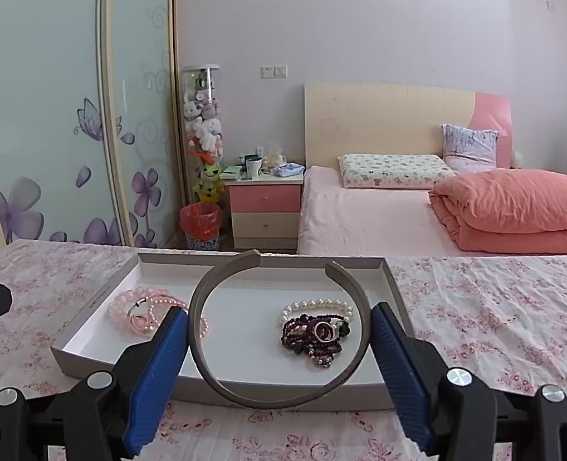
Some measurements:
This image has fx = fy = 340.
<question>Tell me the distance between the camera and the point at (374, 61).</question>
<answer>From the lens, the point at (374, 61) is about 202cm away.</answer>
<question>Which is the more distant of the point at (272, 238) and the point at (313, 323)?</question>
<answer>For the point at (272, 238) versus the point at (313, 323), the deeper object is the point at (272, 238).</answer>
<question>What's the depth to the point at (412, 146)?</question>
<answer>The point at (412, 146) appears at a camera distance of 212cm.</answer>
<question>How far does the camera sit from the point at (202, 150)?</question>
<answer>From the lens, the point at (202, 150) is about 215cm away.</answer>
